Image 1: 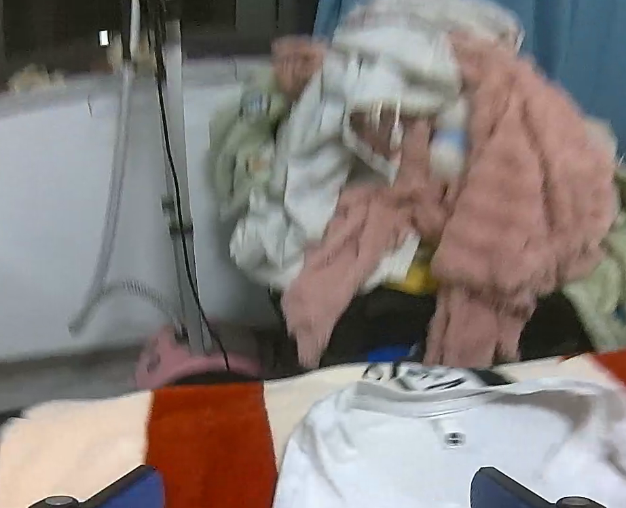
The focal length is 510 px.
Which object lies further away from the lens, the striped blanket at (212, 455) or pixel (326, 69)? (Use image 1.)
pixel (326, 69)

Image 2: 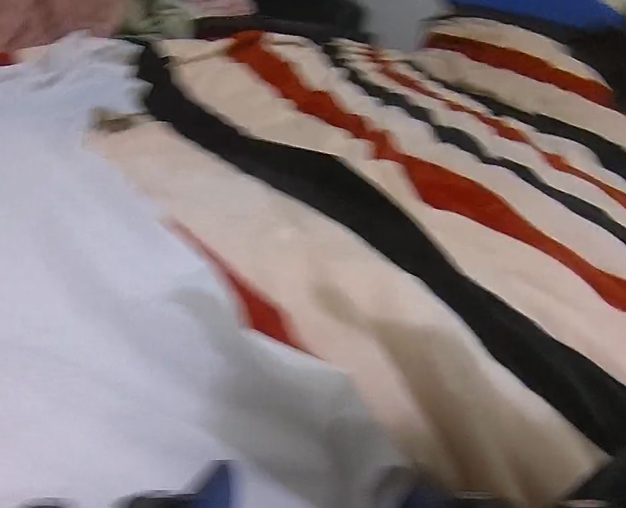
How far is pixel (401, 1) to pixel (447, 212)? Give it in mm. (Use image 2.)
1468

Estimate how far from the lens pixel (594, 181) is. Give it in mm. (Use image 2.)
747

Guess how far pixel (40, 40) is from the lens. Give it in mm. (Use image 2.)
990

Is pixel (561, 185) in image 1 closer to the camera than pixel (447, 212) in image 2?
no

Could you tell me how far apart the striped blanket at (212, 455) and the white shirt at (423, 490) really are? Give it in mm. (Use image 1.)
127

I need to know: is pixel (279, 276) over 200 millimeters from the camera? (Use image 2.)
yes

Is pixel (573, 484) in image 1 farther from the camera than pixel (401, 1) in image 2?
no

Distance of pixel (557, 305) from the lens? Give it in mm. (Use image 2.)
348

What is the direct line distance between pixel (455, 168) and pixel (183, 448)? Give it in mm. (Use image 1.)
751

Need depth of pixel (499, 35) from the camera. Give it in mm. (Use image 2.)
1176

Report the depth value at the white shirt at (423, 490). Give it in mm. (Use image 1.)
268

